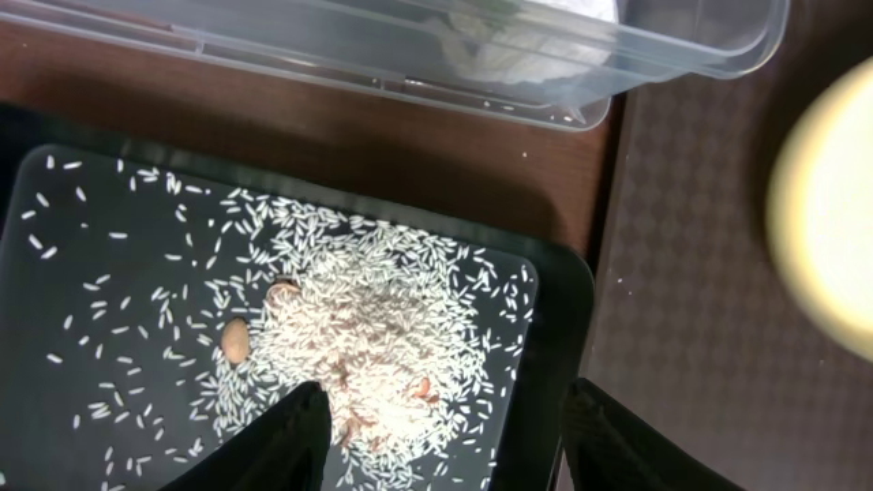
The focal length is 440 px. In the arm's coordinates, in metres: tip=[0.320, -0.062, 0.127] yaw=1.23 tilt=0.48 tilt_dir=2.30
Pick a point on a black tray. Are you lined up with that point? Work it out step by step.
Black tray: pixel (29, 130)
Spot straight below the gripper: (375, 305)
Error right in the picture ≈ -0.140 m
Error up in the picture ≈ 0.075 m
Picture right, in the arm's axes = (cos(yaw), sin(yaw)) = (cos(1.23), sin(1.23)) = (0.334, 0.942)
Picture up, in the arm's axes = (-sin(yaw), cos(yaw)) = (-0.942, 0.334)
Move = error right × picture right + error up × picture up = -0.140 × (0.334, 0.942) + 0.075 × (-0.942, 0.334) = (-0.117, -0.107) m
Target = tip + move = (0.320, -0.062) + (-0.117, -0.107) = (0.203, -0.169) m
Distance to move = √((-0.117)² + (-0.107)²) = 0.159 m
Lined up (within 0.02 m)? 0.159 ≥ 0.02, so no
